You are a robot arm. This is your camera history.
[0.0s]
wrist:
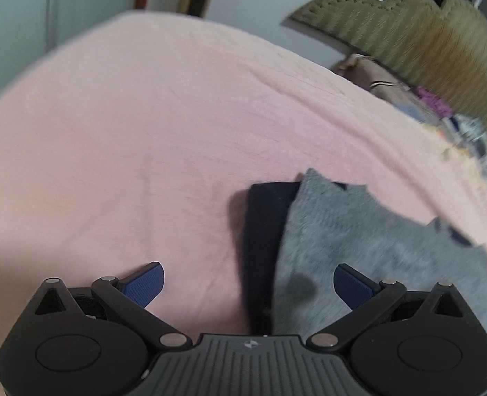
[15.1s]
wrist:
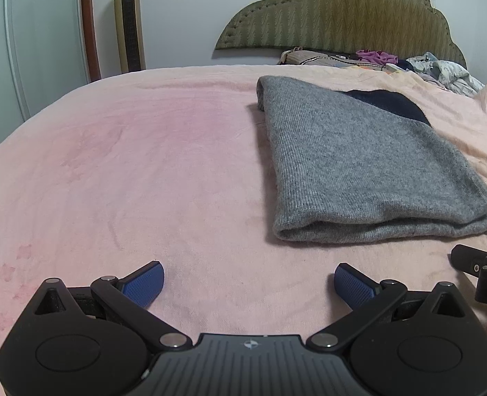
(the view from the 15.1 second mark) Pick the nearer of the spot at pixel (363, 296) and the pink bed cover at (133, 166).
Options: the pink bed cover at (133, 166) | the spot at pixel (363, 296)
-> the spot at pixel (363, 296)
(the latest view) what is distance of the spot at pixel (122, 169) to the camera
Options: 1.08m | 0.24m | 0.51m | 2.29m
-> 0.24m
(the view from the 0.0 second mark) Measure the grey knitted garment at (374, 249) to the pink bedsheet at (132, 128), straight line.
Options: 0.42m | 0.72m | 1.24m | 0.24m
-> 0.24m
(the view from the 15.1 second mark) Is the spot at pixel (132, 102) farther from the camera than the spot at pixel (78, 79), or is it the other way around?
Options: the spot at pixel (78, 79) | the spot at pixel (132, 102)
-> the spot at pixel (78, 79)
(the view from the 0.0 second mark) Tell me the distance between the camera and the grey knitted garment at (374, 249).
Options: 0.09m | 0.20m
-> 0.20m
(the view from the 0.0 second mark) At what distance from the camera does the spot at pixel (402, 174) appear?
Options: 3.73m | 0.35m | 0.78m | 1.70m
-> 0.35m
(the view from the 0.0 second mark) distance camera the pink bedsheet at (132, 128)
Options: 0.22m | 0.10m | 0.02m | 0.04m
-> 0.22m
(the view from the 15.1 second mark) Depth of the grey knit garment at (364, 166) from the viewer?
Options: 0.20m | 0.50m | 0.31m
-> 0.20m
